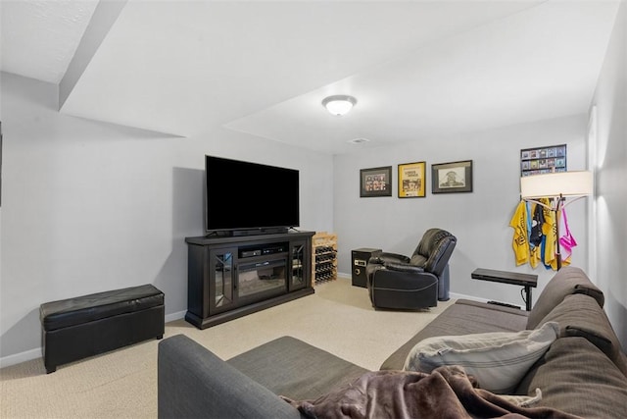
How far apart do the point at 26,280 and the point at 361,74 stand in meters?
3.27

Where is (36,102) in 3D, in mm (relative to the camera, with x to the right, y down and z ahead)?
(-2363, -912, 2508)

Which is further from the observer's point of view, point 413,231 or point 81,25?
point 413,231

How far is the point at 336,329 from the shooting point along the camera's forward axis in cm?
308

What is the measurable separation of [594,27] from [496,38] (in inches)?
21.1

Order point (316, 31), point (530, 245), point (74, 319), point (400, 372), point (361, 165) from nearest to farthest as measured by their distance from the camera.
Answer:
1. point (400, 372)
2. point (316, 31)
3. point (74, 319)
4. point (530, 245)
5. point (361, 165)

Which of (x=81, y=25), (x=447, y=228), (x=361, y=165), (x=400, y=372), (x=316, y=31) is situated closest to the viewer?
(x=400, y=372)

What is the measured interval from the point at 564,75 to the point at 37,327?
4890 mm

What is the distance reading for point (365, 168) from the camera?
17.3 ft

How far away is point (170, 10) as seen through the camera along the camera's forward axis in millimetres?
1340

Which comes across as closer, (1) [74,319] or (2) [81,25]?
(2) [81,25]

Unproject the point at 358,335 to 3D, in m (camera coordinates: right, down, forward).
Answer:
(0.45, 1.25, 2.94)

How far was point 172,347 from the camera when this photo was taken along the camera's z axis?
116cm

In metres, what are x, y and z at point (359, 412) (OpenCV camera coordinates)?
(0.11, 0.49, 0.71)

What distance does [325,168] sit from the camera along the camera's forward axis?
18.3 feet

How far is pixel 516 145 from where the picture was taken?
12.3 feet

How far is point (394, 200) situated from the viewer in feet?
16.1

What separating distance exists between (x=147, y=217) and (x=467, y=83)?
134 inches

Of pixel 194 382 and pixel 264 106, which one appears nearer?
pixel 194 382

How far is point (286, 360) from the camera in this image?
1.56 metres

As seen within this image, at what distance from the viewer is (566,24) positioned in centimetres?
176

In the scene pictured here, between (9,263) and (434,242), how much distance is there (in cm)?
421

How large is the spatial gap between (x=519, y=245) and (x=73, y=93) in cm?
480
